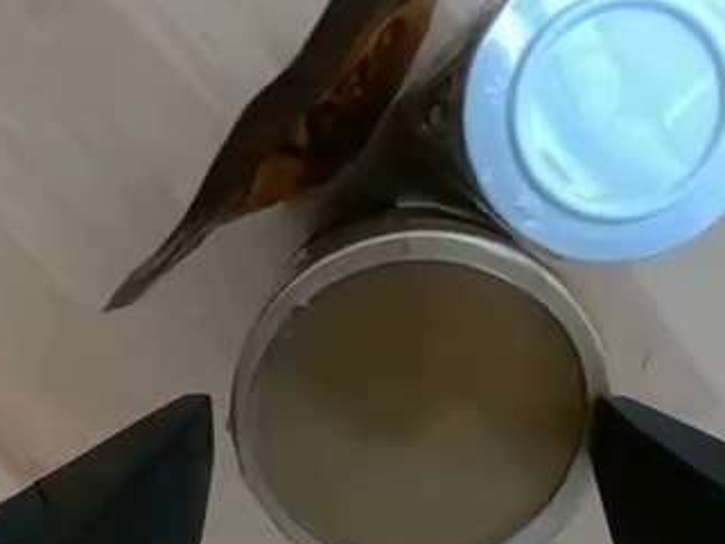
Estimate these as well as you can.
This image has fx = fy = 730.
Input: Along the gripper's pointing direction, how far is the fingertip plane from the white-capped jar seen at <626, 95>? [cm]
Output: 0.9 centimeters forward.
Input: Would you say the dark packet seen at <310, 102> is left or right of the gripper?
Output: For the dark packet seen at <310, 102>, it's left.
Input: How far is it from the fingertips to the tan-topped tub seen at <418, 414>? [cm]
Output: It measures 0.3 centimeters.
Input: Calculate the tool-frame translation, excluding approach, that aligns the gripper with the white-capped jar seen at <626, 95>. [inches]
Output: Move 1.2 inches to the right and 1.8 inches up.
